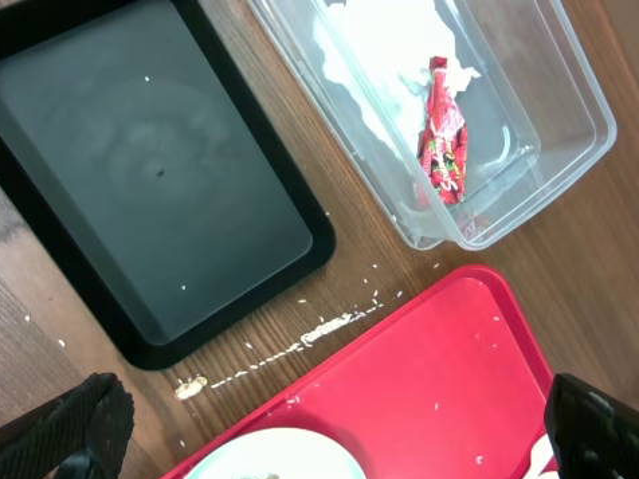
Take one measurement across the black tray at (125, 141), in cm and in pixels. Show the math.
True span ~ 20.3 cm
Edges: (25, 219), (241, 75)
Span in pixels = sqrt((241 - 25)**2 + (219 - 75)**2) = 260 px
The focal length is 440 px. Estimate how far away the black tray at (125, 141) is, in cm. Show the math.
Depth = focal length * true span / span in pixels = 440 * 20.3 / 260 = 34.4 cm
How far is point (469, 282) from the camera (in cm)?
44.3
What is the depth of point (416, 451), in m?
0.428
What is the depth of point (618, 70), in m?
0.503
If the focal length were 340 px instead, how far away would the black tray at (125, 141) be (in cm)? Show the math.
Depth = focal length * true span / span in pixels = 340 * 20.3 / 260 = 26.5 cm
